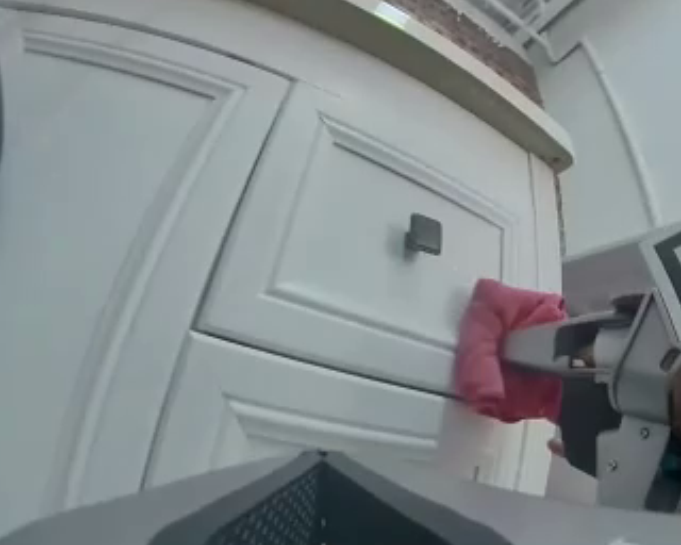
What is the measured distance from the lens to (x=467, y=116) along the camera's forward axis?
1.115ft

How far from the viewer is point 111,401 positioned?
0.472 ft

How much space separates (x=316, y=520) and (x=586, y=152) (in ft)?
5.80

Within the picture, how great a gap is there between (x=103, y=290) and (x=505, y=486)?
0.34m

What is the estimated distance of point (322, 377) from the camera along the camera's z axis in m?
0.19

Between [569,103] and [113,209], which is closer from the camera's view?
[113,209]

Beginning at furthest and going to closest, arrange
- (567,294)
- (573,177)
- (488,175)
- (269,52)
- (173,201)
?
(573,177) → (567,294) → (488,175) → (269,52) → (173,201)

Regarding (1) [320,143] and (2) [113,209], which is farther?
(1) [320,143]

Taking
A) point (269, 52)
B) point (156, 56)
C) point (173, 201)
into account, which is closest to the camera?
point (173, 201)

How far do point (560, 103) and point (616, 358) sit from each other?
6.369 feet

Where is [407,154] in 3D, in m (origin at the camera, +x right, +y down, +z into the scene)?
(0.060, -0.106, 0.279)

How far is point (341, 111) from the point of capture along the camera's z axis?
0.26 meters

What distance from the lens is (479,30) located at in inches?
60.50

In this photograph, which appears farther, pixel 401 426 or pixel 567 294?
pixel 567 294

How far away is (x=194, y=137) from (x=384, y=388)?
0.721 feet

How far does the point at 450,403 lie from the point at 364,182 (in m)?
0.18

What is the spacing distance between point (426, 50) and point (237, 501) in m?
0.38

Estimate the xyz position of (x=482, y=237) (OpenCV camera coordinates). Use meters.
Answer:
(0.133, -0.034, 0.292)

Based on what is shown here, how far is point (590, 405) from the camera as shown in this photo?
0.503 feet

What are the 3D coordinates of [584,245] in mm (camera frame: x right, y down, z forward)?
(1018, -127, 1181)

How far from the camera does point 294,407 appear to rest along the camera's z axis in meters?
0.18

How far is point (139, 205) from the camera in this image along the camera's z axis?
0.599ft

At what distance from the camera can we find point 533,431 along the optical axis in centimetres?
25.4
